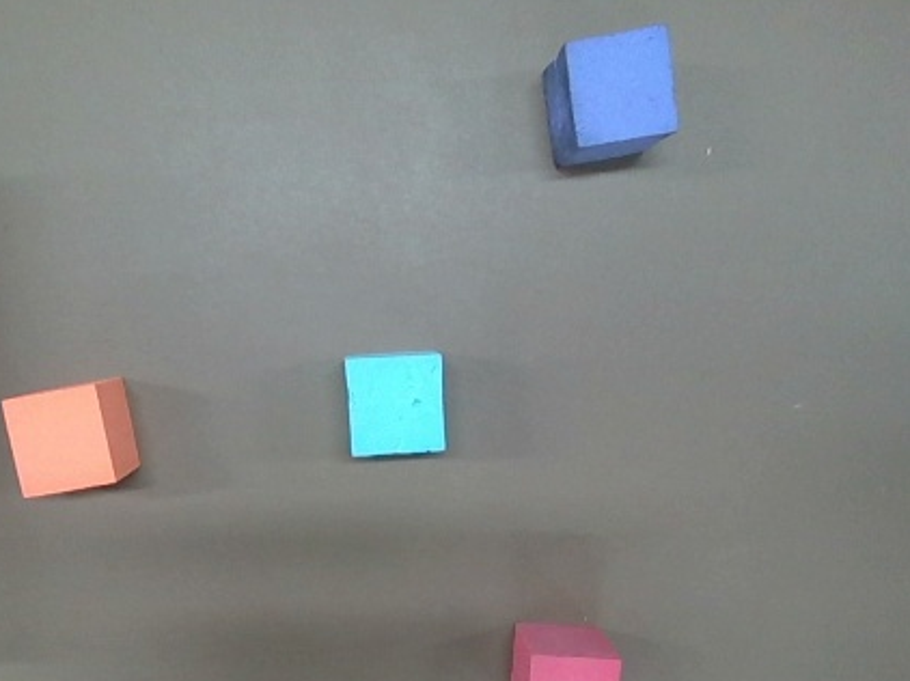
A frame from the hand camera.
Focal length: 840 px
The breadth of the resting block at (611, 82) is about 7.3 centimeters.
